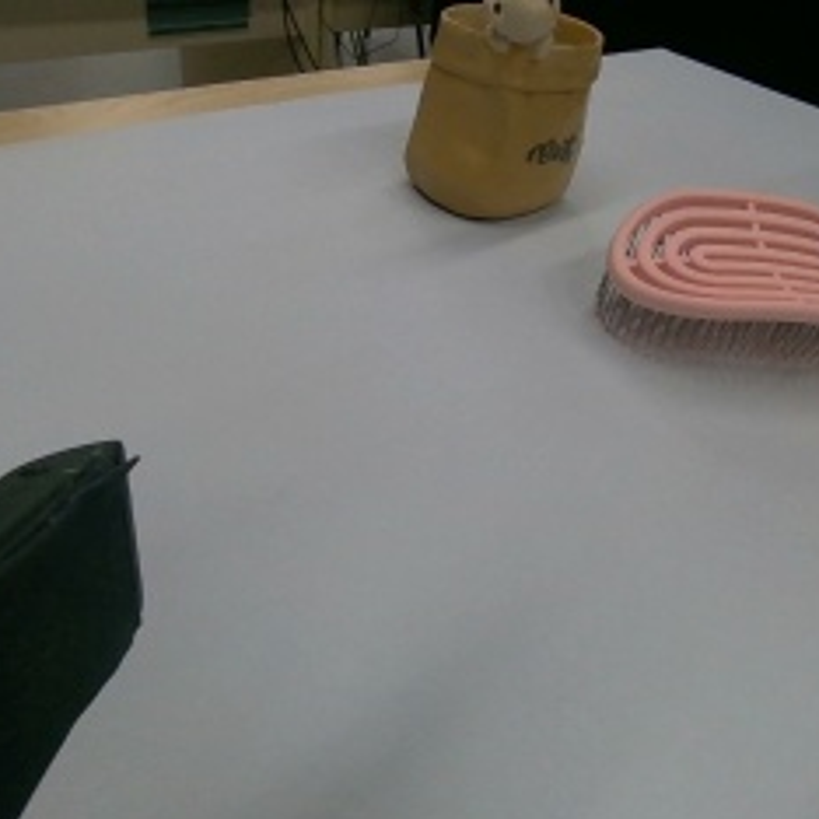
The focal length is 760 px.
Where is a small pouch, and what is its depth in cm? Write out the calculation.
Pixel: (502, 99)
Endpoints: (479, 215), (516, 47)
Span in the image = sqrt((516 - 479)^2 + (215 - 47)^2) = 172 px
True span: about 7.1 cm
Depth = focal length * true span / span in the image = 760 * 7.1 / 172 = 31.4 cm
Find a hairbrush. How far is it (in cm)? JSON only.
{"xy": [747, 281], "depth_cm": 28.3}
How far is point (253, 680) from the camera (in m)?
0.166
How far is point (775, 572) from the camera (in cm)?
21.0
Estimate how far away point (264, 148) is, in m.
0.389
